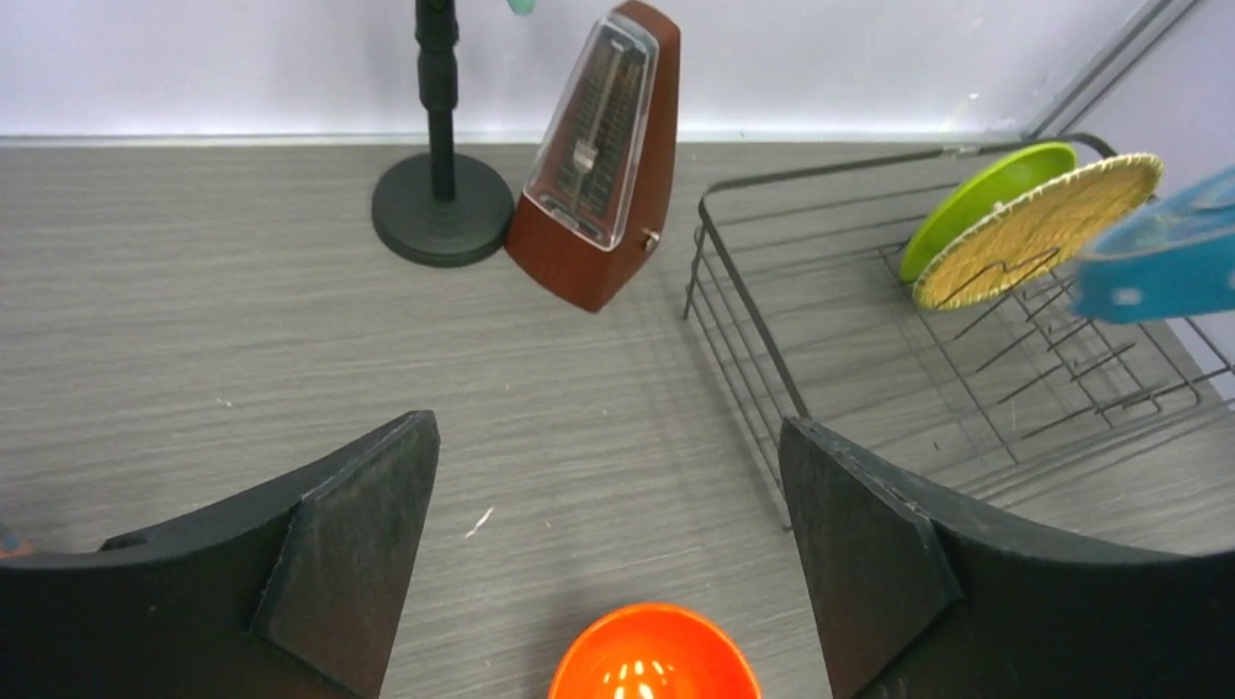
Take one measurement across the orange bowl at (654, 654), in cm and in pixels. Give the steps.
Actual size ~ 8.9 cm
Opposite edges: (568, 650), (739, 650)
Size in pixels = 739 - 568 = 171 px
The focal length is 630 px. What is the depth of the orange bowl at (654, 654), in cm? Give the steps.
Depth = focal length * actual size / size in pixels = 630 * 8.9 / 171 = 32.8 cm
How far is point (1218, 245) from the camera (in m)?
0.23
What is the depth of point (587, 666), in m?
0.33
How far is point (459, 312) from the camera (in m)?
0.46
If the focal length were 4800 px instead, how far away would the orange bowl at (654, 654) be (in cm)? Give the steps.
Depth = focal length * actual size / size in pixels = 4800 * 8.9 / 171 = 249.8 cm
